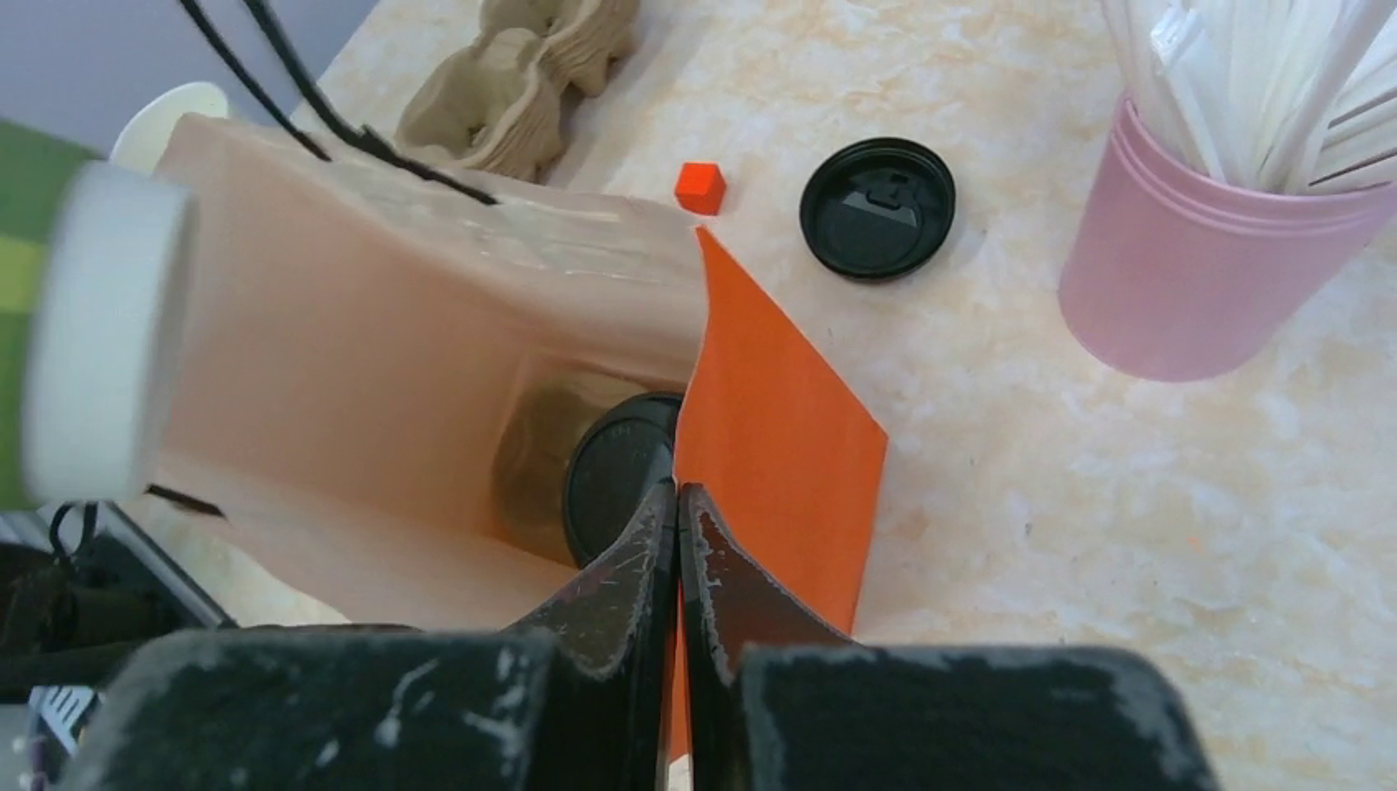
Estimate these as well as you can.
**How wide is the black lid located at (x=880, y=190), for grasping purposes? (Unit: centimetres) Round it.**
9 cm

